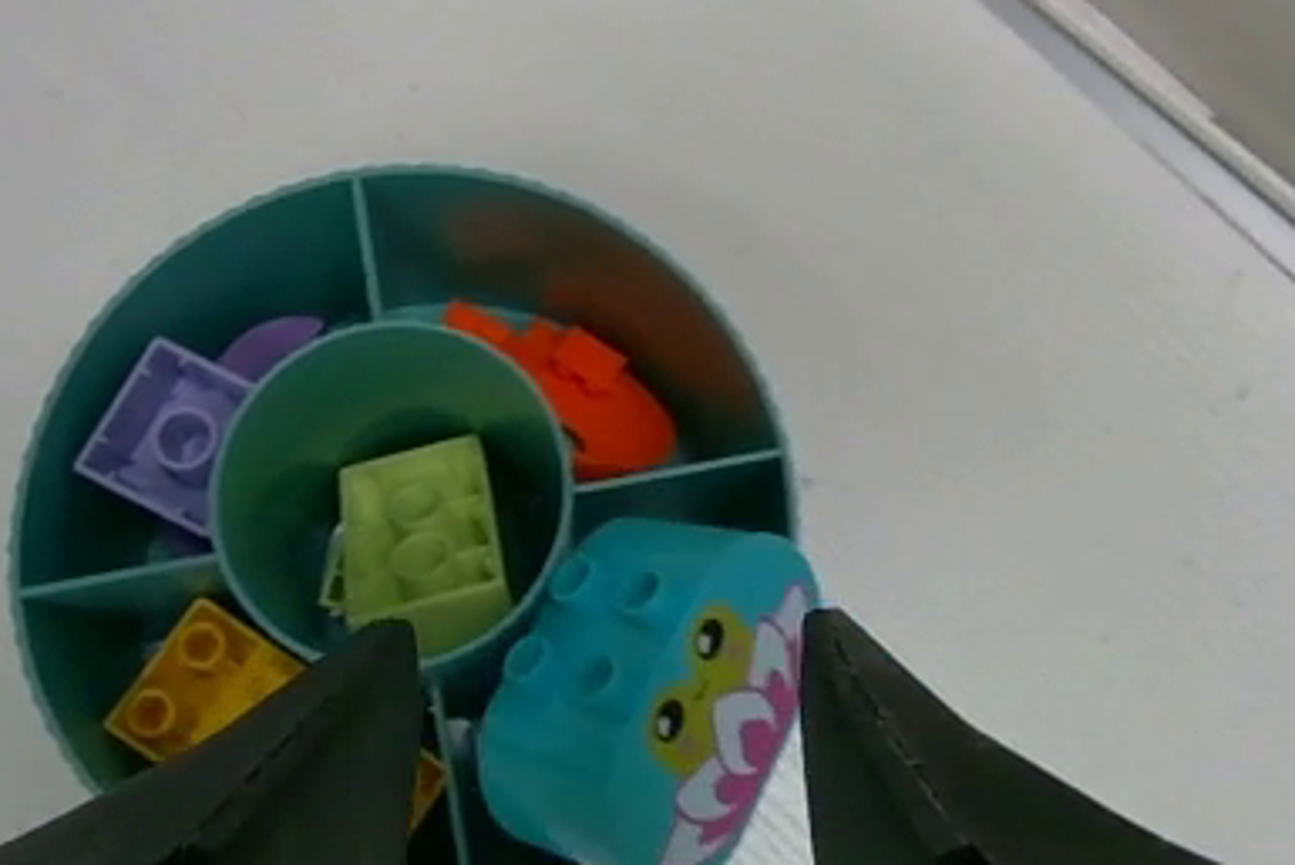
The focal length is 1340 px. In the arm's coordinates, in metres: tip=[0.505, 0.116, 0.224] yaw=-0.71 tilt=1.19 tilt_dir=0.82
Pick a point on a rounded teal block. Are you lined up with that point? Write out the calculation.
Rounded teal block: pixel (644, 708)
Going straight down, the gripper lands at: (589, 724)
Offset right in the image ≈ 0.009 m
Offset up in the image ≈ 0.002 m
Image right, in the arm's axes = (cos(yaw), sin(yaw)) = (cos(-0.71), sin(-0.71)) = (0.758, -0.652)
Image up, in the arm's axes = (-sin(yaw), cos(yaw)) = (0.652, 0.758)
Move = offset right * image right + offset up * image up = 0.009 * (0.758, -0.652) + 0.002 * (0.652, 0.758) = (0.008, -0.004) m
Target = tip + move = (0.505, 0.116) + (0.008, -0.004) = (0.513, 0.112) m
Distance to move = sqrt(0.008^2 + (-0.004)^2) = 0.009 m
Lined up (within 0.02 m)? 0.009 < 0.02, so yes
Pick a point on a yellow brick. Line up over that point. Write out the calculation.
Yellow brick: pixel (196, 678)
Going straight down, the gripper lands at: (589, 724)
Offset right in the image ≈ -0.076 m
Offset up in the image ≈ 0.016 m
Image right, in the arm's axes = (cos(yaw), sin(yaw)) = (cos(-0.71), sin(-0.71)) = (0.758, -0.652)
Image up, in the arm's axes = (-sin(yaw), cos(yaw)) = (0.652, 0.758)
Move = offset right * image right + offset up * image up = -0.076 * (0.758, -0.652) + 0.016 * (0.652, 0.758) = (-0.047, 0.062) m
Target = tip + move = (0.505, 0.116) + (-0.047, 0.062) = (0.458, 0.178) m
Distance to move = sqrt((-0.047)^2 + 0.062^2) = 0.078 m
Lined up to begin with (within 0.02 m)? 0.078 >= 0.02, so no
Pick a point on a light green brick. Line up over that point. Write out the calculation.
Light green brick: pixel (422, 540)
Going straight down, the gripper lands at: (589, 724)
Offset right in the image ≈ -0.032 m
Offset up in the image ≈ 0.043 m
Image right, in the arm's axes = (cos(yaw), sin(yaw)) = (cos(-0.71), sin(-0.71)) = (0.758, -0.652)
Image up, in the arm's axes = (-sin(yaw), cos(yaw)) = (0.652, 0.758)
Move = offset right * image right + offset up * image up = -0.032 * (0.758, -0.652) + 0.043 * (0.652, 0.758) = (0.004, 0.053) m
Target = tip + move = (0.505, 0.116) + (0.004, 0.053) = (0.509, 0.169) m
Distance to move = sqrt(0.004^2 + 0.053^2) = 0.053 m
Lined up to begin with (within 0.02 m)? 0.053 >= 0.02, so no
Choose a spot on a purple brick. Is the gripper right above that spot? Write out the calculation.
Purple brick: pixel (163, 439)
Going straight down, the gripper lands at: (589, 724)
Offset right in the image ≈ -0.085 m
Offset up in the image ≈ 0.063 m
Image right, in the arm's axes = (cos(yaw), sin(yaw)) = (cos(-0.71), sin(-0.71)) = (0.758, -0.652)
Image up, in the arm's axes = (-sin(yaw), cos(yaw)) = (0.652, 0.758)
Move = offset right * image right + offset up * image up = -0.085 * (0.758, -0.652) + 0.063 * (0.652, 0.758) = (-0.023, 0.103) m
Target = tip + move = (0.505, 0.116) + (-0.023, 0.103) = (0.482, 0.219) m
Distance to move = sqrt((-0.023)^2 + 0.103^2) = 0.106 m
Lined up (within 0.02 m)? 0.106 >= 0.02, so no
